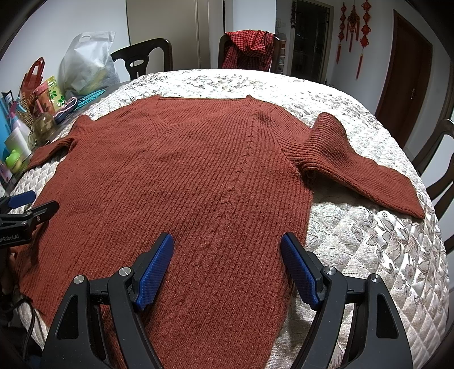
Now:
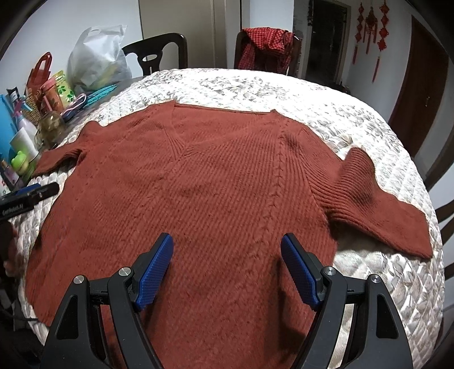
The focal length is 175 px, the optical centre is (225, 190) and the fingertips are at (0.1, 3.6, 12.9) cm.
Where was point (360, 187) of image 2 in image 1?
[330, 143]
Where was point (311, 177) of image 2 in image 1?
[282, 140]
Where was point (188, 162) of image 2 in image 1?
[168, 137]
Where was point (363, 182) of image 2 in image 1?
[333, 139]
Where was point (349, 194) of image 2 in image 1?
[319, 148]
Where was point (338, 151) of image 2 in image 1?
[311, 125]
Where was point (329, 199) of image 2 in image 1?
[298, 153]
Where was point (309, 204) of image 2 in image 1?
[279, 159]
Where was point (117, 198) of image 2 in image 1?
[104, 170]
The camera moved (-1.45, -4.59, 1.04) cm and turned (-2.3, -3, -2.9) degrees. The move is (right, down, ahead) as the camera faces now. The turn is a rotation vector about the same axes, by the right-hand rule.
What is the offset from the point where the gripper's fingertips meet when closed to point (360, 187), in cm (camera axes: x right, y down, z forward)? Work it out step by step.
In image 1: (330, 143)
Lens distortion: too large to triangulate
Depth ~ 13.5 cm
Right of the camera ~ 13.4 cm
Down from the camera ~ -0.4 cm
From the fingertips = (right, down, depth) - fingertips = (13.4, -0.4, 13.5) - (0.1, 3.6, 12.9) = (13.3, -4.0, 0.6) cm
Between the fingers? no
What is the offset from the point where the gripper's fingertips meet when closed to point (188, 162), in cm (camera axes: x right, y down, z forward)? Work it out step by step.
In image 1: (168, 137)
Lens distortion: too large to triangulate
Depth ~ 19.5 cm
Right of the camera = (x - centre x) * depth / focal length = (188 - 225) * 19.5 / 175 = -4.1 cm
Down from the camera = (y - centre y) * depth / focal length = (162 - 190) * 19.5 / 175 = -3.1 cm
From the fingertips = (right, down, depth) - fingertips = (-4.1, -3.1, 19.5) - (0.1, 3.6, 12.9) = (-4.2, -6.7, 6.6) cm
Between the fingers? no
